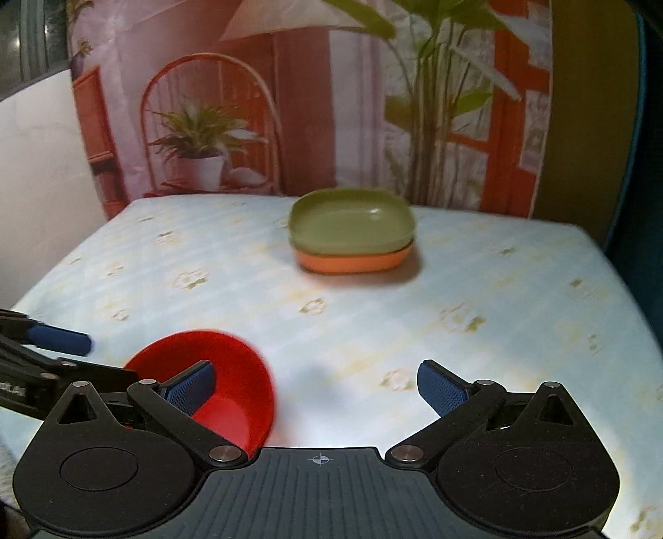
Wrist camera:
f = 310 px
Input: Figure out whether the surface at (174, 247) or the surface at (194, 291) is nearer the camera.
Output: The surface at (194, 291), it seems.
Input: Which is the far one, the surface at (466, 69) or the surface at (211, 513)?
Output: The surface at (466, 69) is more distant.
Input: What distance is there between the surface at (371, 390) and the surface at (466, 69), in inches?
Output: Just about 20 inches.
